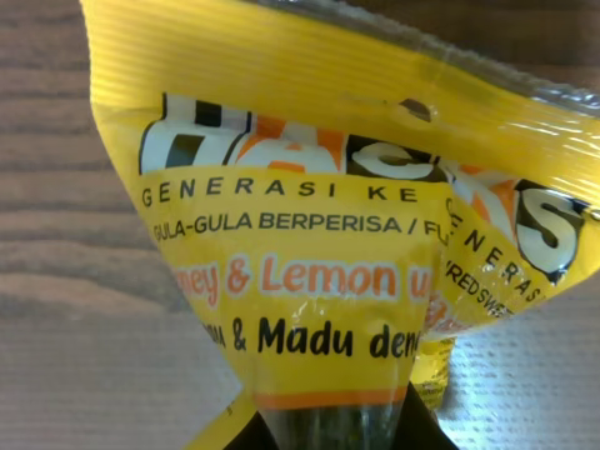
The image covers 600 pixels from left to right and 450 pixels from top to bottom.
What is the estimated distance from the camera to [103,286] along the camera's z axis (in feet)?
0.440

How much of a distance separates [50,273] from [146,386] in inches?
1.90

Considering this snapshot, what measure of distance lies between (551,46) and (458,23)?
0.024 m

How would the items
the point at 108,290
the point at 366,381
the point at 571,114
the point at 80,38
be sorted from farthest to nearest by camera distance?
the point at 108,290, the point at 80,38, the point at 571,114, the point at 366,381

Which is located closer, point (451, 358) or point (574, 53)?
point (574, 53)

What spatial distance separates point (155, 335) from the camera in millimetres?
136

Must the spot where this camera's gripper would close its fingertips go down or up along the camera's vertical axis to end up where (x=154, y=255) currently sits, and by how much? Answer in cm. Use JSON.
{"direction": "up", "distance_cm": 2.5}

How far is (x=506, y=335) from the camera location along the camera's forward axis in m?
0.117

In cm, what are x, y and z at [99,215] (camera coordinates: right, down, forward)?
(-6.0, -0.3, 12.7)

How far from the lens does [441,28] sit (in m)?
0.098

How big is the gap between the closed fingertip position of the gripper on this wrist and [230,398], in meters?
0.059

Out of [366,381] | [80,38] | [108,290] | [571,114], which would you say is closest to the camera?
[366,381]

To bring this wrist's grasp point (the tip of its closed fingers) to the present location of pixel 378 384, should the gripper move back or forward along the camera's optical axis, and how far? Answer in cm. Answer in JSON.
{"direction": "back", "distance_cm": 3.1}

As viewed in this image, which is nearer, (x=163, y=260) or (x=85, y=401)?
(x=163, y=260)

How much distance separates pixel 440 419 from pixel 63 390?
0.130m

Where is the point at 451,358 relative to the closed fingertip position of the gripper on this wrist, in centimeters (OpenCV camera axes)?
(3.8, 0.8, 2.7)

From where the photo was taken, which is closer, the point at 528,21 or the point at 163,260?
the point at 528,21

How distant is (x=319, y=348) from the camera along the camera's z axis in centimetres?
6.5

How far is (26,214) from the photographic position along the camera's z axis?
13.1cm

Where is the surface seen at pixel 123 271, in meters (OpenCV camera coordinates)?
(-0.054, 0.015, 0.131)

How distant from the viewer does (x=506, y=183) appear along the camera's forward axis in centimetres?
9.8

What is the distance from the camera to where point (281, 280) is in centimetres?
6.9

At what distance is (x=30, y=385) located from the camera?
0.492 ft

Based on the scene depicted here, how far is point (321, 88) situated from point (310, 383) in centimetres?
6.9

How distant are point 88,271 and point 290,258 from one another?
0.298 feet

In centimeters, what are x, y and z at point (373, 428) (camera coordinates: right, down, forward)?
(1.2, 3.2, 6.4)

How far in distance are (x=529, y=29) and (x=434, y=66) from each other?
2.6 centimetres
